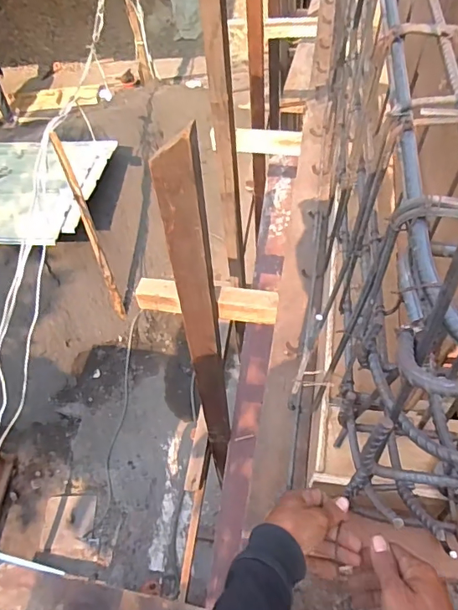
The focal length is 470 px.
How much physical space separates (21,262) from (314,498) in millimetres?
2488

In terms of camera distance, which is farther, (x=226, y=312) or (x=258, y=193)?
(x=258, y=193)

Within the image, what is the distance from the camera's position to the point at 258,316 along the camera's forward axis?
3.481ft

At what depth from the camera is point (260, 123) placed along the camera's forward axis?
1998 mm

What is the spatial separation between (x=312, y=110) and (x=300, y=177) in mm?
251

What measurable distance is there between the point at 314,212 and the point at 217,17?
0.504 m

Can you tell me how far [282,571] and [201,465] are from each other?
3.866 ft

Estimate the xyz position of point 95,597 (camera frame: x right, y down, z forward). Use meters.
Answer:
(-0.157, 0.345, 0.539)

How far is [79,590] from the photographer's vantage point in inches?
21.39

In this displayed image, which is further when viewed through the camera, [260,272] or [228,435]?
[260,272]

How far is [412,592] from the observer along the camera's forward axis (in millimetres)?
408

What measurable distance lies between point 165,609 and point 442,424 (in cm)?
37.4

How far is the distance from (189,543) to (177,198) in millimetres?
1207

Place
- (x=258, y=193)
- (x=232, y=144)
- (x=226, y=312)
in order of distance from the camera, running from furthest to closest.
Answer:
(x=258, y=193), (x=232, y=144), (x=226, y=312)

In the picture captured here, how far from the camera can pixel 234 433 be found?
1.569 meters

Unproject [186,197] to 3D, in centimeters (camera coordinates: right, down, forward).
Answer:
(-6.8, -17.1, 75.4)

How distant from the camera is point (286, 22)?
70.65 inches

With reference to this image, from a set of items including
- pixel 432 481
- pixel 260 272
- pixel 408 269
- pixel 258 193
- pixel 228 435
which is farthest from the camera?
pixel 258 193

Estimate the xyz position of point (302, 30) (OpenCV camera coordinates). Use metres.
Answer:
(0.273, -1.018, 1.775)

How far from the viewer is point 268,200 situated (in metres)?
2.184

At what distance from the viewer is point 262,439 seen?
745mm

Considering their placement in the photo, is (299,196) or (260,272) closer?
(299,196)

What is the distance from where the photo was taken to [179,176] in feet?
2.369
